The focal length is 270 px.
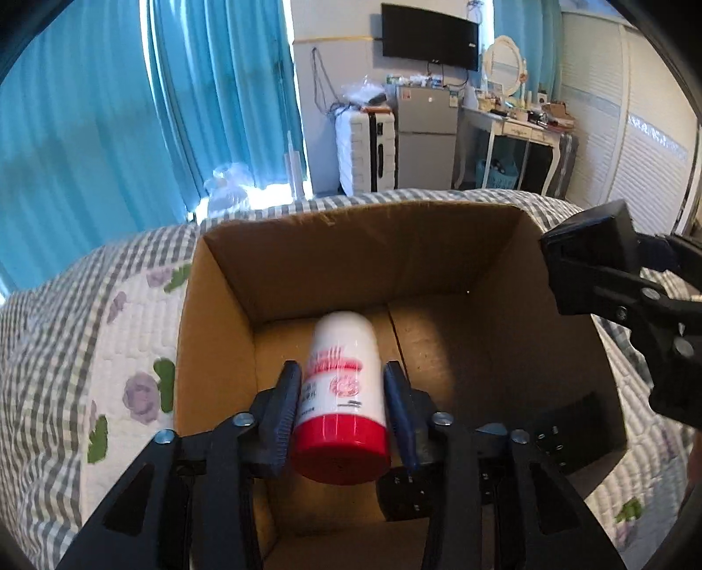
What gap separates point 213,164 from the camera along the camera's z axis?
1.643 m

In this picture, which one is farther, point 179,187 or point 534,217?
point 179,187

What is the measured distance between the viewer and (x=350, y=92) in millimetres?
1264

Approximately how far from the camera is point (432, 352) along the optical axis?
212 millimetres

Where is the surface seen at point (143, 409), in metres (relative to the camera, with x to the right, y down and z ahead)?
(-0.167, 0.093, 0.170)

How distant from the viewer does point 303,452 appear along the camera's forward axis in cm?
7.4

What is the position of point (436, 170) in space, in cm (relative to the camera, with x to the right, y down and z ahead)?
(61.4, -82.6, 150.4)

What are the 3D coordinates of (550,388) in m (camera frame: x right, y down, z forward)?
(0.149, 0.063, 0.141)

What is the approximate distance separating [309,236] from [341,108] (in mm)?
1697

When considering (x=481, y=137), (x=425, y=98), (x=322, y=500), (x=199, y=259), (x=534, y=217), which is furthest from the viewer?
(x=481, y=137)

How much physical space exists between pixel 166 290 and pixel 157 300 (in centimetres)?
1.6

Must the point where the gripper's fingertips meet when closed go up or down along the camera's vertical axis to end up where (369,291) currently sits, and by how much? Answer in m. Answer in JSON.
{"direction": "up", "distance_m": 0.041}

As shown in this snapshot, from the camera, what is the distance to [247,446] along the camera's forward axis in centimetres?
6.7

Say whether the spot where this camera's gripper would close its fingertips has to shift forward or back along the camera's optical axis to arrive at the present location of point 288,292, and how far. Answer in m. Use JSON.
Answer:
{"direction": "forward", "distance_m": 0.056}

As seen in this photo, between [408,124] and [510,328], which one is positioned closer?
[510,328]

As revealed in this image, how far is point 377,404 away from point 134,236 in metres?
0.429

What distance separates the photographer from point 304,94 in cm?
137.9

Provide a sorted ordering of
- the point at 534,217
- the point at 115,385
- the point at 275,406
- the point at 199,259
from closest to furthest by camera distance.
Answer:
the point at 275,406
the point at 199,259
the point at 115,385
the point at 534,217

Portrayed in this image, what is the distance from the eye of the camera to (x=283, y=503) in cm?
14.6

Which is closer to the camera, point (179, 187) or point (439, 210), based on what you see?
point (439, 210)

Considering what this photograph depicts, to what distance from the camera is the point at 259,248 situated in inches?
5.83

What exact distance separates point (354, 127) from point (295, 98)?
593mm

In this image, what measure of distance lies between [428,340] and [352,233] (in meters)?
0.118

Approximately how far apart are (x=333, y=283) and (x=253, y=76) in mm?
1905

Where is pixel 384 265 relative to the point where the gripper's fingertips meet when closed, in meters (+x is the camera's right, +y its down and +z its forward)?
(0.031, -0.058, 0.056)

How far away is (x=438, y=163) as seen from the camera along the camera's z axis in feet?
4.833

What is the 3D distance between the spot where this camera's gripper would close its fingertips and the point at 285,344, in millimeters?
97
